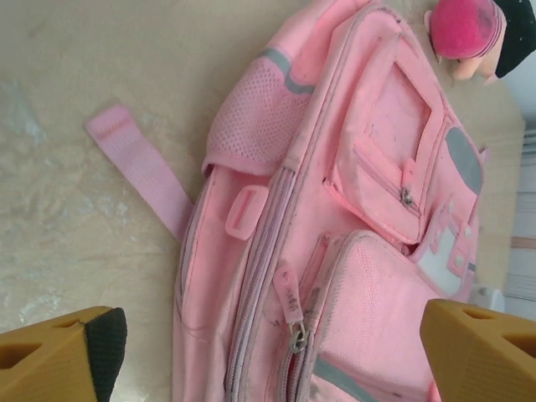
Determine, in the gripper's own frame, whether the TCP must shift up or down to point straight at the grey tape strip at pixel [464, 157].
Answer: Down
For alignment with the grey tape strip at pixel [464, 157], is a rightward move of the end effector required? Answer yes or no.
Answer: Yes
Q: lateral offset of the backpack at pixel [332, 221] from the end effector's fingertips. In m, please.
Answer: Right: 0.04 meters
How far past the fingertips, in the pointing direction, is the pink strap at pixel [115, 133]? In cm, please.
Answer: 13 centimeters
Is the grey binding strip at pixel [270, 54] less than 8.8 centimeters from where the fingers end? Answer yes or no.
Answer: No
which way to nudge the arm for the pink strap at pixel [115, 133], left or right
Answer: Left
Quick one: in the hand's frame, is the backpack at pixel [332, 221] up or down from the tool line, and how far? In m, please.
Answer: Down: 0.04 meters
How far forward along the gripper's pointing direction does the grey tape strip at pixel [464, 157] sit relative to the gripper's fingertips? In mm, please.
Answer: 265 millimeters
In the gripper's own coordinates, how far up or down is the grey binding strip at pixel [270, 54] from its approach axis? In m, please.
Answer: Up: 0.06 meters
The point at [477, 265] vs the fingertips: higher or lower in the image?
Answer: Higher
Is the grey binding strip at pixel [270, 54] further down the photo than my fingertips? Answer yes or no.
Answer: No
